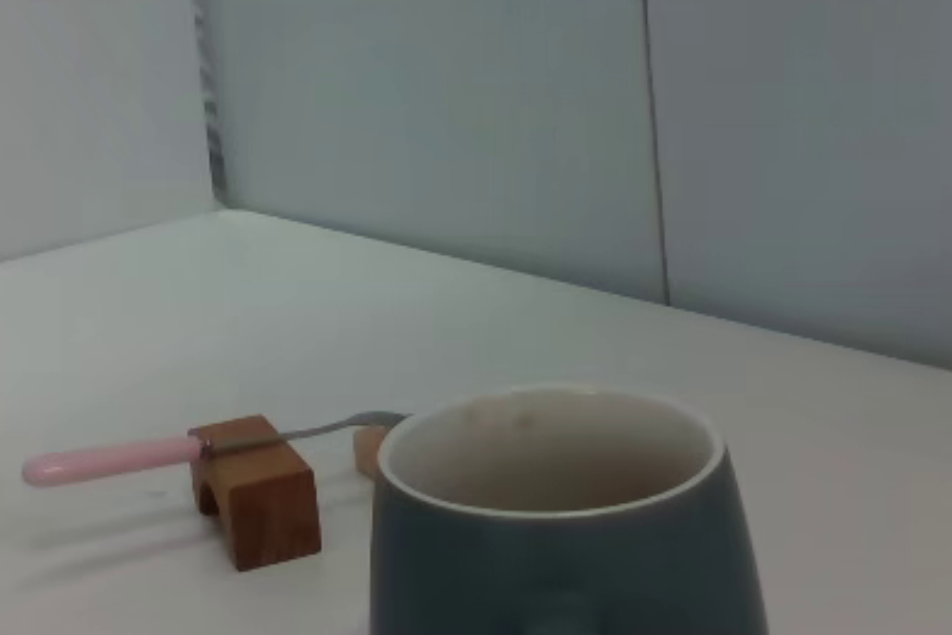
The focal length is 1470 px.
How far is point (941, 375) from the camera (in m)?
0.608
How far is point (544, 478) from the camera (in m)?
0.361
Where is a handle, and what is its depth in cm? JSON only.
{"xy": [166, 451], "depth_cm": 51.1}
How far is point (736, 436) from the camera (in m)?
0.565
